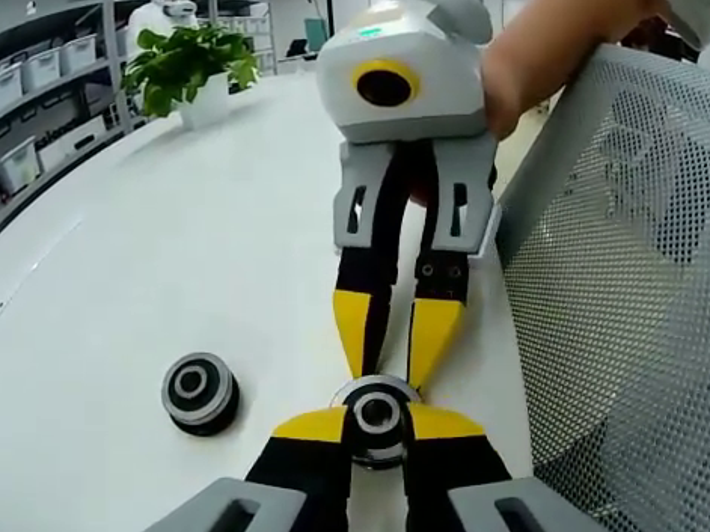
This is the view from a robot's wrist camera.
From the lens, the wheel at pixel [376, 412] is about 12.4 centimetres away.
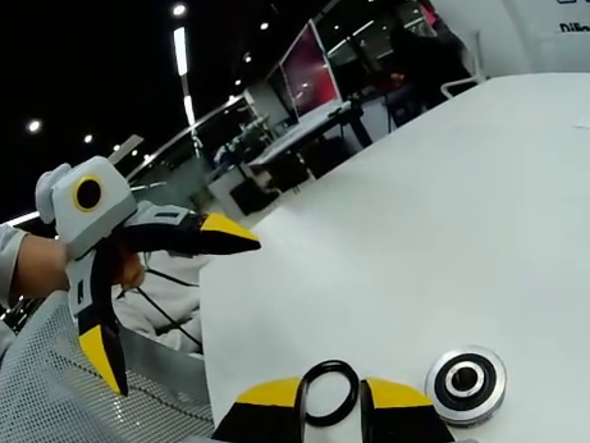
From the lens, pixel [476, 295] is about 14.6 centimetres away.
